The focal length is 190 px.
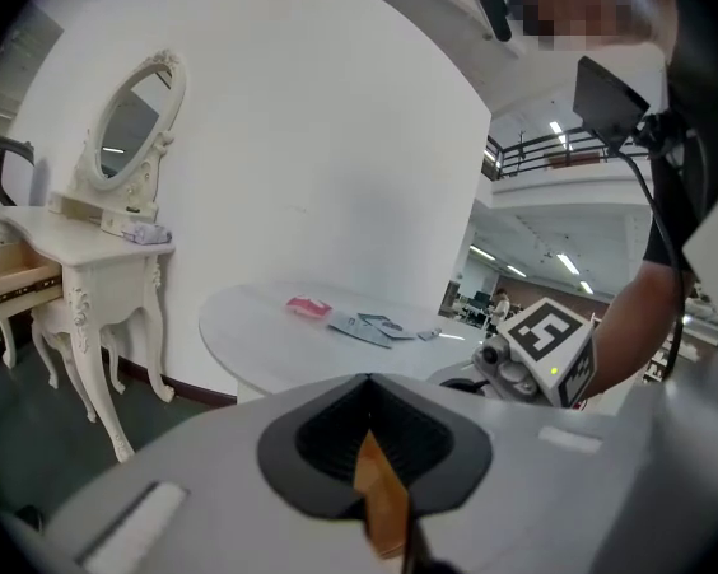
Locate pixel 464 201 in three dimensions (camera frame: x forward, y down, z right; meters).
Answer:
(0.866, -0.445, 0.541)

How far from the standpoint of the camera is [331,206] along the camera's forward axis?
712mm

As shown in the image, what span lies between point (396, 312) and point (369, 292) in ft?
0.592

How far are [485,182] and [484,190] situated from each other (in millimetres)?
141

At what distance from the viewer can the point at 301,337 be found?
0.327 m

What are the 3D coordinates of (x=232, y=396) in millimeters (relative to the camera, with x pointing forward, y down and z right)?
(802, 548, -641)

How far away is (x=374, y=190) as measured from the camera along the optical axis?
738mm

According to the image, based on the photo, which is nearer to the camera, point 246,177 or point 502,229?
point 246,177

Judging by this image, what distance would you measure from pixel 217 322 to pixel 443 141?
1.115 metres

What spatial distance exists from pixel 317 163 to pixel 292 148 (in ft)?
0.380

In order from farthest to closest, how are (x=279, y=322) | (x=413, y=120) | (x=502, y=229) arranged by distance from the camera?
(x=502, y=229)
(x=413, y=120)
(x=279, y=322)

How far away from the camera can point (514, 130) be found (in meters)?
2.800

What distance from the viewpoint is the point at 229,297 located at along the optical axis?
0.386m

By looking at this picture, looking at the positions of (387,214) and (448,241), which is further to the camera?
(448,241)

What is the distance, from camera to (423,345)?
45.0cm

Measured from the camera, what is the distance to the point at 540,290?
4.914 metres

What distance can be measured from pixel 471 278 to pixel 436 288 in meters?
5.438

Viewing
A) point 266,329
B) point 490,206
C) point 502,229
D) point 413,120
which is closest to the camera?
point 266,329

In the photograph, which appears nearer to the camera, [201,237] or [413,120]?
[201,237]

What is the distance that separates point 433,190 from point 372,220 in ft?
1.134

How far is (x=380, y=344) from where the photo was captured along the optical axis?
390mm

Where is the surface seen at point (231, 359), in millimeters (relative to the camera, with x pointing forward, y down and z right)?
(209, 90, -160)

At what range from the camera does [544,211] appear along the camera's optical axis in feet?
6.561
